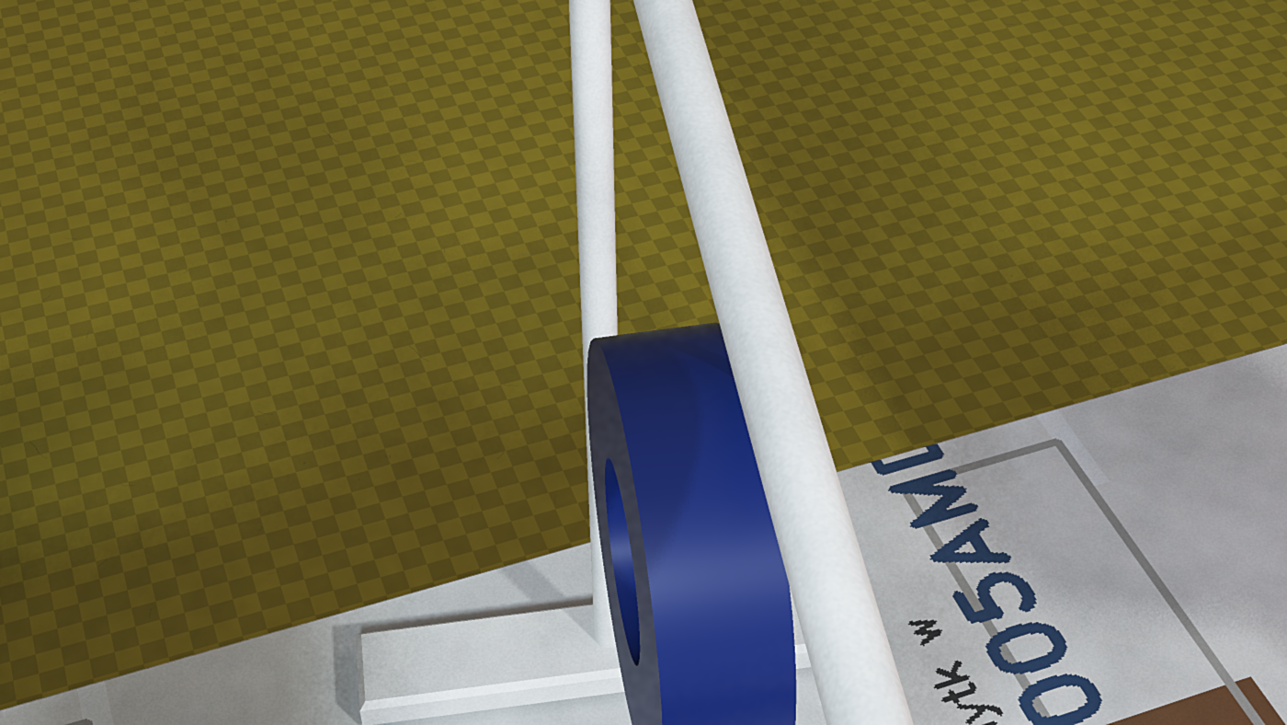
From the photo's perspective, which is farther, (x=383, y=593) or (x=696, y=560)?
(x=383, y=593)

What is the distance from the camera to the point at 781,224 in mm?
1892

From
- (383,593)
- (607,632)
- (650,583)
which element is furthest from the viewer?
(383,593)

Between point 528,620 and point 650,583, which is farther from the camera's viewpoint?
point 528,620

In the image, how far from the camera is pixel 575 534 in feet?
5.27

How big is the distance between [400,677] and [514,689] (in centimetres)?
3.6

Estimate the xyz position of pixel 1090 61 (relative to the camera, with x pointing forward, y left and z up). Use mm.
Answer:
(2084, -493, 332)

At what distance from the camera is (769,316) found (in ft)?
0.82

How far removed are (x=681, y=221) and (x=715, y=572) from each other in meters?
1.65

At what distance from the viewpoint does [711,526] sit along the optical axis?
0.841 ft

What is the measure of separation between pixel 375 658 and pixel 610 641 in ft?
0.24

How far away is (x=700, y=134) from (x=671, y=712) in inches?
3.31

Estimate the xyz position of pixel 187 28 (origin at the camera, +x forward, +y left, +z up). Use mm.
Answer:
(2139, 515, 377)

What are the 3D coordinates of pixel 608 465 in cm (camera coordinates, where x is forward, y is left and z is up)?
(29.5, 0.6, -1.6)

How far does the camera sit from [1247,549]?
64.1cm

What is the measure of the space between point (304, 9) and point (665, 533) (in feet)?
6.54

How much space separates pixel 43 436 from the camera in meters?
1.69

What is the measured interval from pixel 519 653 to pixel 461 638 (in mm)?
20

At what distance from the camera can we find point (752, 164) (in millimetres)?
1960

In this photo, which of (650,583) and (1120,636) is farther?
(1120,636)

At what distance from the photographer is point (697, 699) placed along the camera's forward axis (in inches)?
10.23

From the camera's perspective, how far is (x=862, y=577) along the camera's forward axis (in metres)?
0.22

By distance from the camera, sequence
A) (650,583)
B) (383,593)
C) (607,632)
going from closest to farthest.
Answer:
1. (650,583)
2. (607,632)
3. (383,593)
